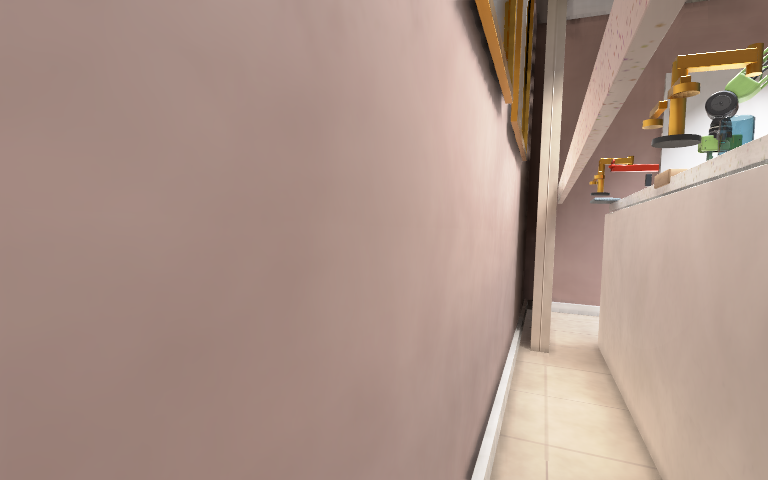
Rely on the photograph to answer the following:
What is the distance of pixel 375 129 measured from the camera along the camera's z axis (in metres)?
0.40

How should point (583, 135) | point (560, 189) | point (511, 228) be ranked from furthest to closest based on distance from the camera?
point (560, 189) → point (511, 228) → point (583, 135)

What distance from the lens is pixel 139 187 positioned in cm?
16.9

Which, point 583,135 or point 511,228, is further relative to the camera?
point 511,228

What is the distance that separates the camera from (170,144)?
0.18 metres

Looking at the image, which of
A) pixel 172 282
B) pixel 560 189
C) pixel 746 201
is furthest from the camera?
pixel 560 189

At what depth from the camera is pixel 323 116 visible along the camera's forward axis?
303 mm

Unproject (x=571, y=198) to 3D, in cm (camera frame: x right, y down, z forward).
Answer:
(173.5, -38.4, 374.9)

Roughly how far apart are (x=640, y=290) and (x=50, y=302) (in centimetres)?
184.1

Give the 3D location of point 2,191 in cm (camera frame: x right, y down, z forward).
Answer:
(-11.9, -1.5, 12.6)

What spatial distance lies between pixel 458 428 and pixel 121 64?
93.8 centimetres

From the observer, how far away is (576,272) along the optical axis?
3742mm

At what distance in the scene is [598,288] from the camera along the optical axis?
3.68m

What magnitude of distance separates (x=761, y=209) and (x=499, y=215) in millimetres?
822

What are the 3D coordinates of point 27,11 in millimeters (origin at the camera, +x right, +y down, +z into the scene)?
(-115, -73, 130)

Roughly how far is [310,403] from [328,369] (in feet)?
0.10

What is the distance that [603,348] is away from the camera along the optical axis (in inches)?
95.13

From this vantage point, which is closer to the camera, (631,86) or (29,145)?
(29,145)

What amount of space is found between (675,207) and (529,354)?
142.2cm

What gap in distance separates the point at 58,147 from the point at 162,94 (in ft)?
0.17

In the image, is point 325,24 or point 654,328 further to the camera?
point 654,328

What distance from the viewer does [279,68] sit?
0.826 feet

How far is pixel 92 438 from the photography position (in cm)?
15.6
